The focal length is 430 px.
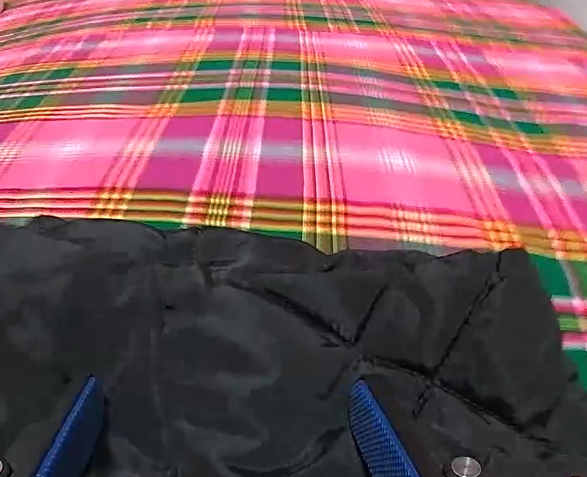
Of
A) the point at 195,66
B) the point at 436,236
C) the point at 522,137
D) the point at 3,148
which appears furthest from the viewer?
the point at 195,66

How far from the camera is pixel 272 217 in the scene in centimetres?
27.7

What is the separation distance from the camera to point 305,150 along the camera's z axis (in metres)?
0.333

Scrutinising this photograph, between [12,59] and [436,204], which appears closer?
[436,204]

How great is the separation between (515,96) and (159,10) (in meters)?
0.557

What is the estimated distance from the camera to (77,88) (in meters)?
0.413

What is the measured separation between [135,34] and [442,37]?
0.451 m

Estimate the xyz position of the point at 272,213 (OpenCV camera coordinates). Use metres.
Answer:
(-0.013, -0.016, 0.279)

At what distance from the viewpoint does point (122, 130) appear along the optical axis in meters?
0.346

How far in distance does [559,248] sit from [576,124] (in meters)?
0.230

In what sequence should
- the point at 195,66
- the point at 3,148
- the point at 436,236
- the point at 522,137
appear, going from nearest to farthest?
the point at 436,236 < the point at 3,148 < the point at 522,137 < the point at 195,66

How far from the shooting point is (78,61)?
47.2cm

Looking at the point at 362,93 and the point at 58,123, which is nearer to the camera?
the point at 58,123

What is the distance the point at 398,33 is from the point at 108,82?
406 millimetres

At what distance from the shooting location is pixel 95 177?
29.6 centimetres

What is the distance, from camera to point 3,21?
67.4cm

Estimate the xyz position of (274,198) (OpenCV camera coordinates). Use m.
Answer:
(-0.013, -0.027, 0.289)

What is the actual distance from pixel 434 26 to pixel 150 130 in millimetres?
505

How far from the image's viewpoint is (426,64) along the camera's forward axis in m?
0.488

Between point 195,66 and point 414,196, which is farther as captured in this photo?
point 195,66

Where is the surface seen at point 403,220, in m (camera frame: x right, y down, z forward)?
(0.076, -0.013, 0.286)

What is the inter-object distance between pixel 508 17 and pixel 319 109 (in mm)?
580

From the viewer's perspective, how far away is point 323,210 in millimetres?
285
